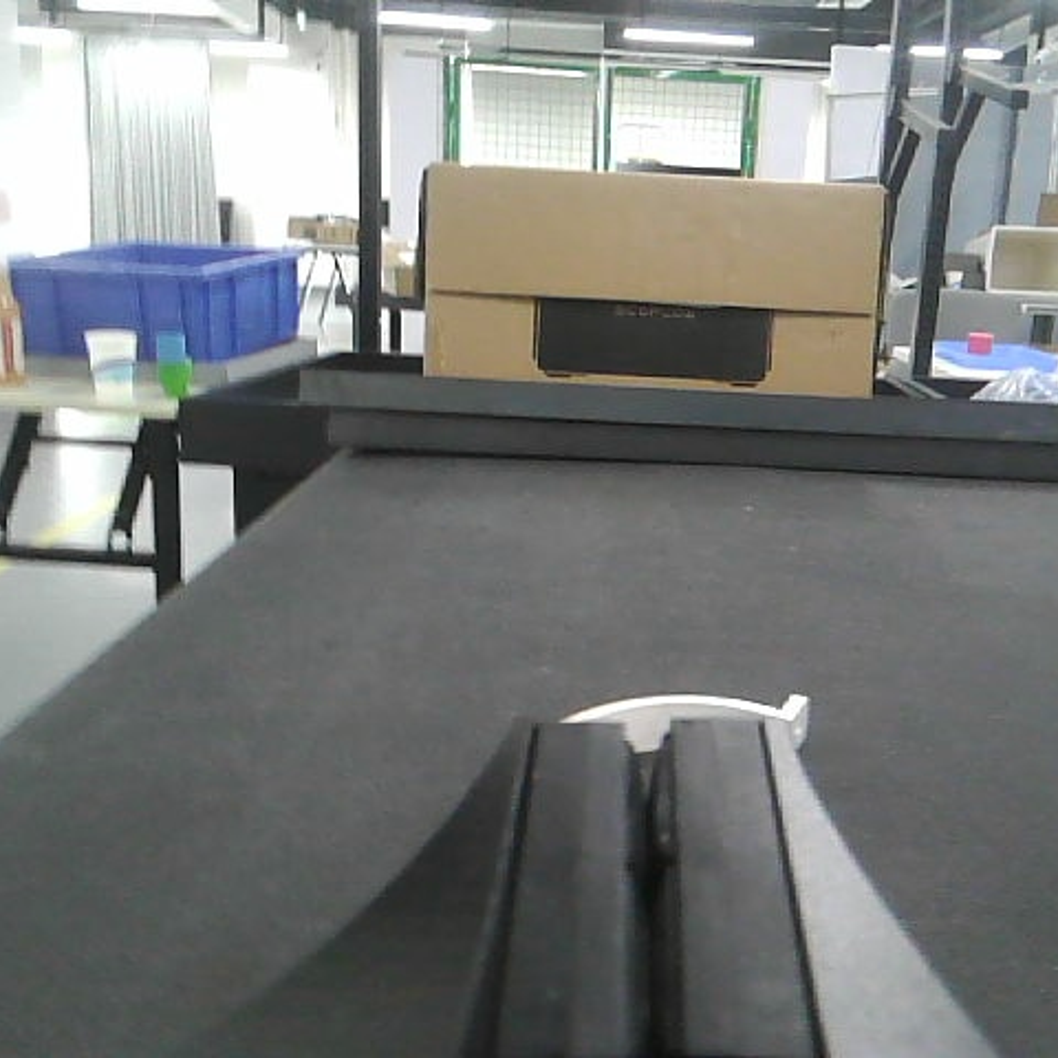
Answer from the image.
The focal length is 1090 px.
Q1. Suppose someone pokes the blue bin @ [228, 296] so it slides left in the picture; does it go toward the centre or away from the centre of the frame?
[A] away from the centre [B] toward the centre
A1. [A] away from the centre

Q2. Measuring sideways from the blue bin @ [228, 296], which edge of the frame, right or left, could a ruler reach only in the longest distance?
[A] right [B] left
A2. [A] right

